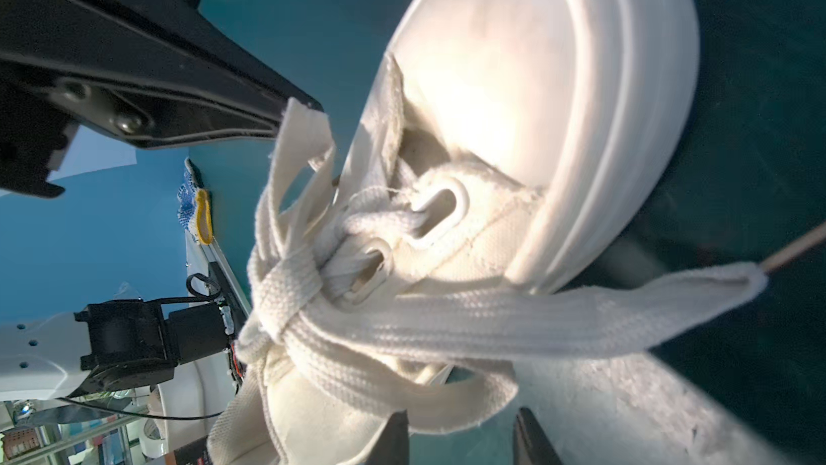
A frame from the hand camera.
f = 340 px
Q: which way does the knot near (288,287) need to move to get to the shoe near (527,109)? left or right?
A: right
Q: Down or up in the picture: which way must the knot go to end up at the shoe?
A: up
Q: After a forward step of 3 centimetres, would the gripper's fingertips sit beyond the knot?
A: yes
